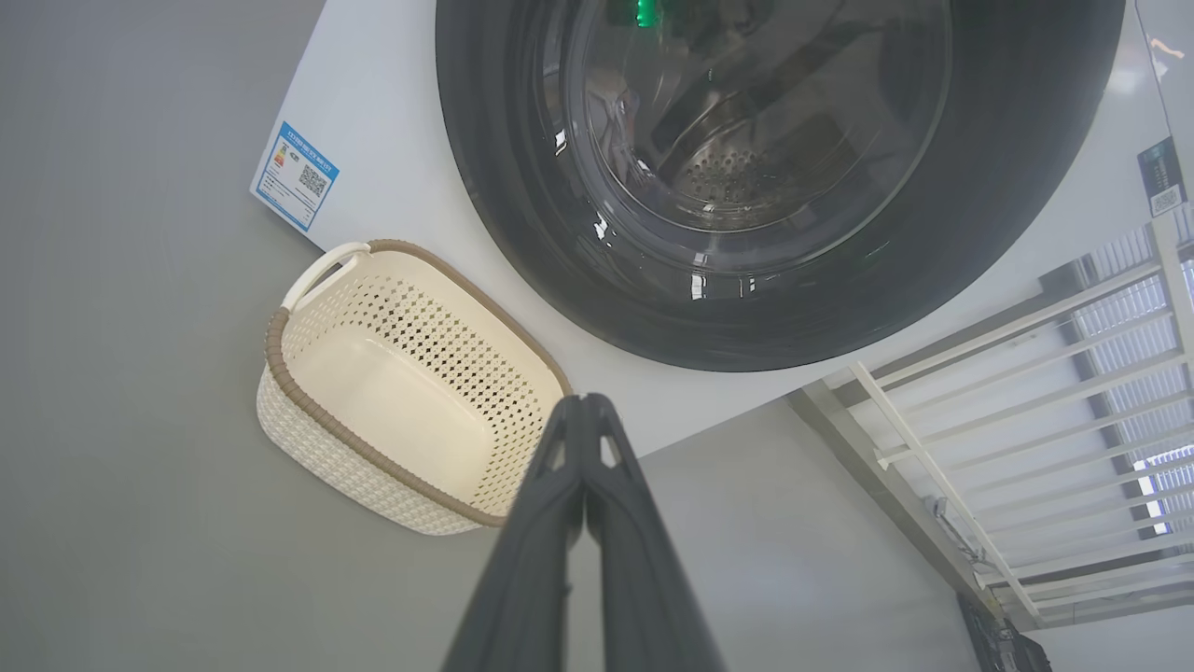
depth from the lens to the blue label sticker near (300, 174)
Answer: Roughly 44.5 cm from the viewpoint.
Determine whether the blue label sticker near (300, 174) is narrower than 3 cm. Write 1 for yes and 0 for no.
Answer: 0
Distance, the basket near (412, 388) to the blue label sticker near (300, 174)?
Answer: I'd say 25.1 cm.
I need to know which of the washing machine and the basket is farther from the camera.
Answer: Probably the basket.
